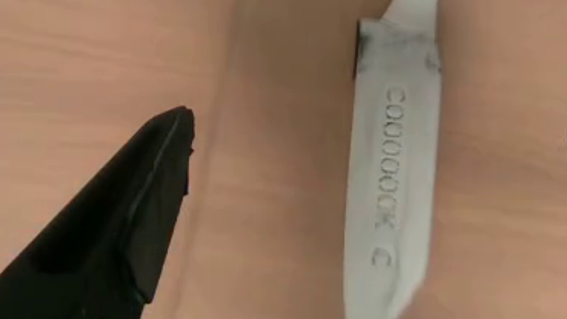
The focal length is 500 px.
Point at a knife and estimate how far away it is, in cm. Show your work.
Pixel: (397, 70)
Endpoints: (354, 104), (438, 110)
Size in pixels = sqrt((438 - 354)^2 + (110 - 104)^2) = 84 px
Actual size: about 4.4 cm
Distance = focal length * actual size / size in pixels = 500 * 4.4 / 84 = 26.2 cm
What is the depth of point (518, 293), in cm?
25.4
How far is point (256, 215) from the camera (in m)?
0.257
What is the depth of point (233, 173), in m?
0.262
